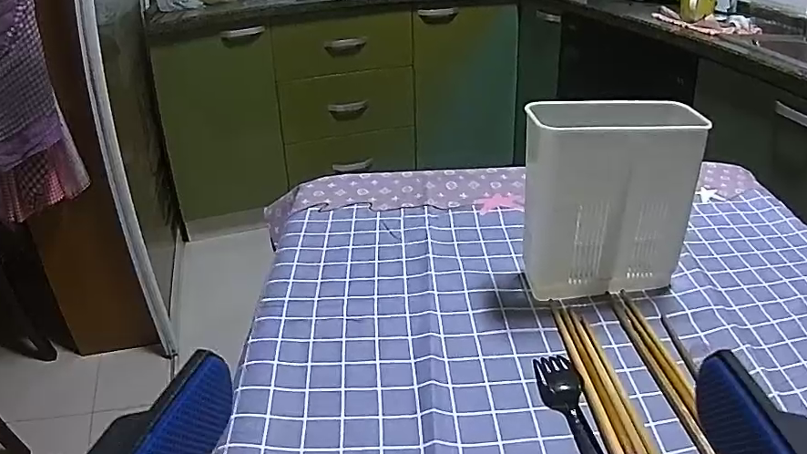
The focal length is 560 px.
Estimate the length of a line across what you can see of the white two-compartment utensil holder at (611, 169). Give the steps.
Actual size ≈ 16.5 cm
Opposite edges: (617, 101), (617, 290)
Size in the image = 290 - 101 = 189 px
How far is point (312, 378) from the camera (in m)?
0.395
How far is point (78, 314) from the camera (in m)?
1.275
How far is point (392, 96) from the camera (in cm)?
194.3
